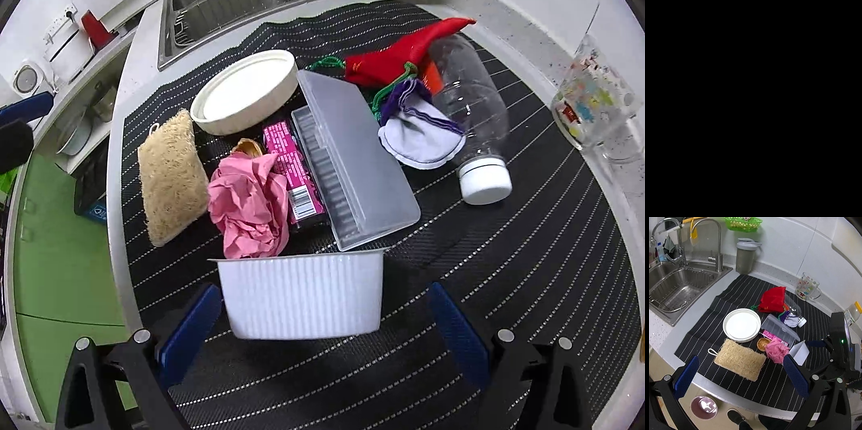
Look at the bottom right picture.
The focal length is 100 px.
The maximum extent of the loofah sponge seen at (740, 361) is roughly 100 mm.
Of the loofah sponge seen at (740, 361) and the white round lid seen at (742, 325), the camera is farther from the white round lid.
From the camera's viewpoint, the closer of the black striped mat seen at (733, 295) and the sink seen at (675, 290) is the black striped mat.
